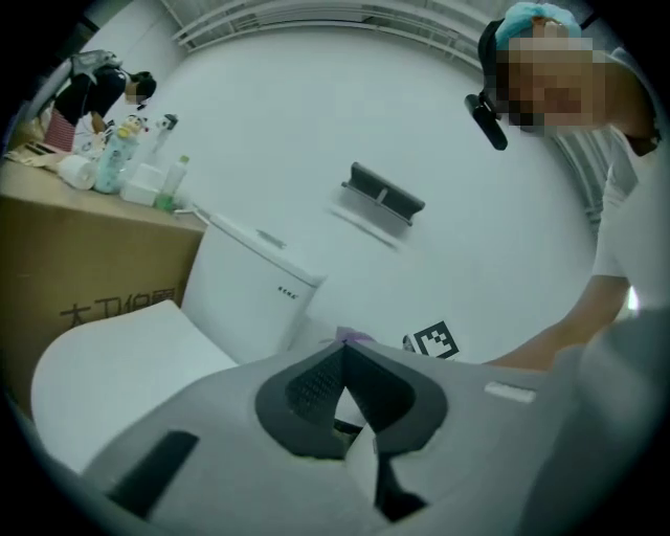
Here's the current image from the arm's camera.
(1) Going by depth from the camera, is pixel (238, 337) the nearer one relative to pixel (427, 350)? Reply YES or NO.
Solution: NO.
(2) Going by depth from the camera, is pixel (414, 194) the nearer one relative to pixel (381, 372)? Reply YES or NO.
Solution: NO.
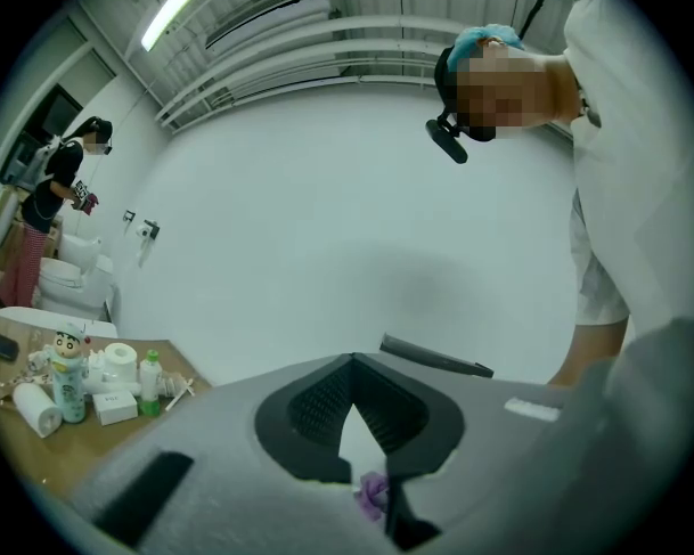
(3) Going by depth from the camera, is pixel (197, 320) the nearer one relative to pixel (327, 111)? Reply YES or NO.
Solution: YES.
(4) Going by depth from the camera, is pixel (192, 247) the nearer one relative to pixel (478, 268)? Reply YES or NO.
Solution: NO.
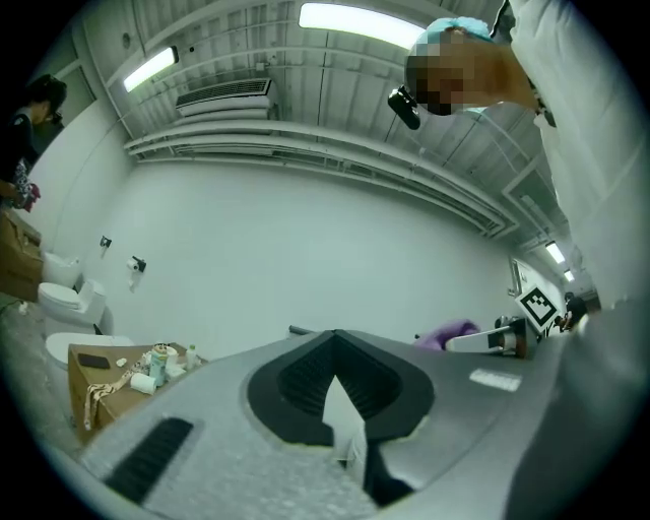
(5) Going by depth from the camera, is pixel (451, 304) the nearer one relative to pixel (380, 383)? Reply YES or NO.
Solution: NO.
(6) Going by depth from the camera, is pixel (202, 182) the nearer one relative to pixel (323, 283)? Reply YES or NO.
Solution: NO.
